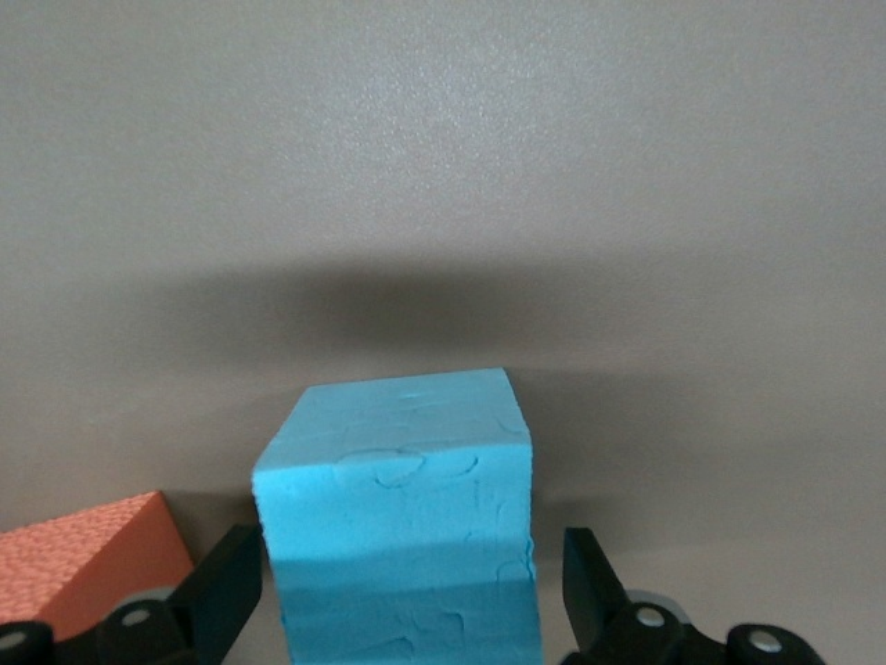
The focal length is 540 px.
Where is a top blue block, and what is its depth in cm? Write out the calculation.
Pixel: (457, 409)
Edges: (280, 430), (516, 403)
Span in the image = sqrt((516 - 280)^2 + (430 - 403)^2) = 238 px
Actual span ≈ 5.8 cm
Distance = focal length * actual span / span in the image = 540 * 5.8 / 238 = 13.2 cm
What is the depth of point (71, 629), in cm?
12.8
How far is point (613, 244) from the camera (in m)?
0.159
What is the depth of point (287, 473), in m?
0.108
